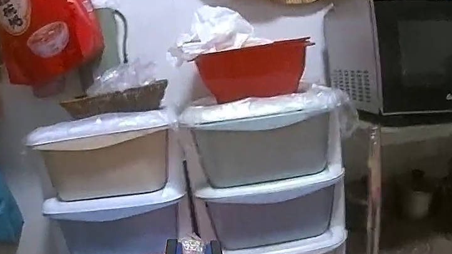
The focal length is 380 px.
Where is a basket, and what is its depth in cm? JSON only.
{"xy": [142, 98], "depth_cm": 84.4}
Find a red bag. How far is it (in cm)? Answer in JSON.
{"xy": [38, 2], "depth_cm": 81.2}
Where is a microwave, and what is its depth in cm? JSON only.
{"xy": [399, 56], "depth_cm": 72.0}
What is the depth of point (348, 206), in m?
1.039
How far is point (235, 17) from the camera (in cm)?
94.2
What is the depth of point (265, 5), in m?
1.050
